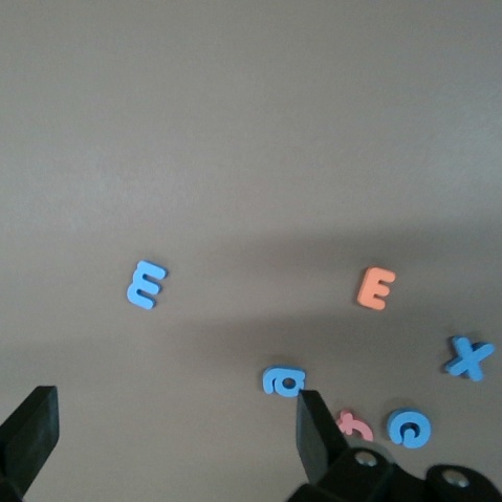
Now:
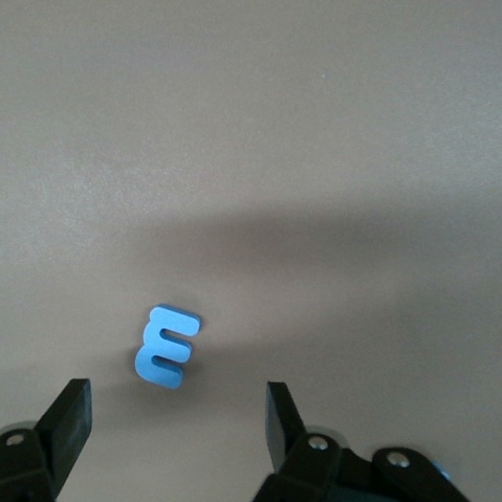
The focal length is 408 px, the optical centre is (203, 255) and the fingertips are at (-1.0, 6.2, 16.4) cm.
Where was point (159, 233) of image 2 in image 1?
[149, 211]
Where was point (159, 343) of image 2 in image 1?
[141, 282]
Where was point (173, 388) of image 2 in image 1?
[148, 308]
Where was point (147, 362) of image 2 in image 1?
[134, 292]
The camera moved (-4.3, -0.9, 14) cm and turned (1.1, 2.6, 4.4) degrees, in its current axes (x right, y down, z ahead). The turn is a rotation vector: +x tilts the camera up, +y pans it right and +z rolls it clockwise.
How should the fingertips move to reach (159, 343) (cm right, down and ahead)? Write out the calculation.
Same point in image 1: (141, 282)
Lens distortion: small
Corrected for the turn = (141, 282) rotated by (-1.1, -2.6, -4.4) degrees = (124, 296)
Disparity in y = 296 − 343 = -47 px
Pixels from centre = 296 − 255 = 41 px
Depth = (focal length × move down − pixels from centre × move ahead) / disparity = (408 × (-0.9) − 41 × 14) / (-47) = (-367.2 − 574) / (-47) = -941.2 / (-47) = 20.0 cm
Right of the camera = (x − centre x) × depth / focal length = (159 − 203) × 20.0 / 408 = -2.2 cm
Down from the camera = (y − centre y) × depth / focal length = (343 − 255) × 20.0 / 408 = 4.3 cm
From the fingertips = (right, down, depth) − fingertips = (-2.2, 4.3, 20.0) − (-1.0, 6.2, 16.4) = (-1.2, -1.9, 3.6) cm
Between the fingers? no
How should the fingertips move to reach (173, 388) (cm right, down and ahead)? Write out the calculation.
Same point in image 1: (148, 308)
Lens distortion: small
Corrected for the turn = (148, 308) rotated by (-1.1, -2.6, -4.4) degrees = (133, 321)
Disparity in y = 321 − 388 = -67 px
Pixels from centre = 321 − 255 = 66 px
Depth = (focal length × move down − pixels from centre × move ahead) / disparity = (408 × (-0.9) − 66 × 14) / (-67) = (-367.2 − 924) / (-67) = -1291.2 / (-67) = 19.3 cm
Right of the camera = (x − centre x) × depth / focal length = (173 − 203) × 19.3 / 408 = -1.4 cm
Down from the camera = (y − centre y) × depth / focal length = (388 − 255) × 19.3 / 408 = 6.3 cm
From the fingertips = (right, down, depth) − fingertips = (-1.4, 6.3, 19.3) − (-1.0, 6.2, 16.4) = (-0.4, 0.1, 2.9) cm
Between the fingers? no
